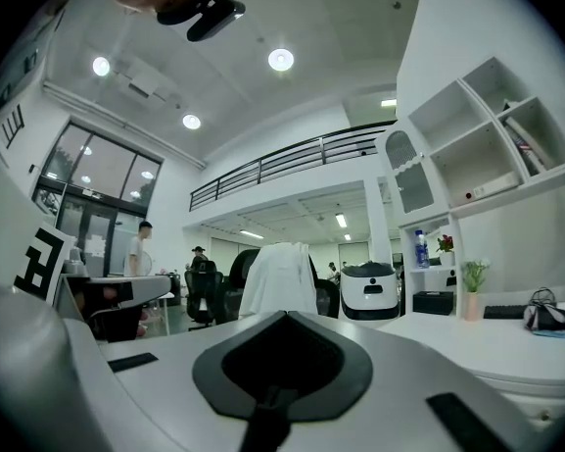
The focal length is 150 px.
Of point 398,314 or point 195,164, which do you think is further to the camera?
point 195,164

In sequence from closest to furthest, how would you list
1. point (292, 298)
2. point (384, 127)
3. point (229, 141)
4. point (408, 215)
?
point (292, 298) → point (408, 215) → point (384, 127) → point (229, 141)

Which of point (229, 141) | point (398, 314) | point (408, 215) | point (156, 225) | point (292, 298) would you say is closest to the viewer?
point (292, 298)

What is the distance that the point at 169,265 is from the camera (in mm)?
3429

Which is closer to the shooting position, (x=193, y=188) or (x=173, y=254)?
(x=173, y=254)

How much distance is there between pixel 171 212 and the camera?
12.374ft

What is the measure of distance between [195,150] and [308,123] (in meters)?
3.737

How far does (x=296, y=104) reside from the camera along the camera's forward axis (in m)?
3.358

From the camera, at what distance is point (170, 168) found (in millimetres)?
3817

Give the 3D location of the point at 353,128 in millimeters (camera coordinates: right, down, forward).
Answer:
(1483, -2111, 2666)

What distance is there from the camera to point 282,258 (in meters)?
0.550

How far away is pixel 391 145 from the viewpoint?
76.6 cm

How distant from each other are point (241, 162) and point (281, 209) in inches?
68.60

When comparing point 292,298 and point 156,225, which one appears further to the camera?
point 156,225

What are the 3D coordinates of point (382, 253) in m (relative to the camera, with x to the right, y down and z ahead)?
(1.391, 0.364, 1.762)

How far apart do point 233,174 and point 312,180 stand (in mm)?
2366

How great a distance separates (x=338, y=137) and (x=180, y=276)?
17.405 feet

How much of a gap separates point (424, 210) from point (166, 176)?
536.4 centimetres

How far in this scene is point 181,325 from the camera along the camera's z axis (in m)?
1.901

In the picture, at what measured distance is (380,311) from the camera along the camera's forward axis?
994 mm

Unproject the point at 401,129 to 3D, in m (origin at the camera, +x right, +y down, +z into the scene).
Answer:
(0.731, -0.625, 0.677)

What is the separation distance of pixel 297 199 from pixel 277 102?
2853mm

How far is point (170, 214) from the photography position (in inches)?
147.30
